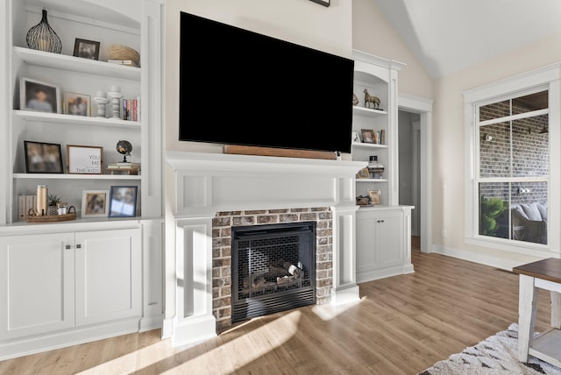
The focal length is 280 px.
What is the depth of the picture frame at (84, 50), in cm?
227.5
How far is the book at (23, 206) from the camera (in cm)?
208.0
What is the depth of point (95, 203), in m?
2.291
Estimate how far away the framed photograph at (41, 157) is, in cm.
215.6
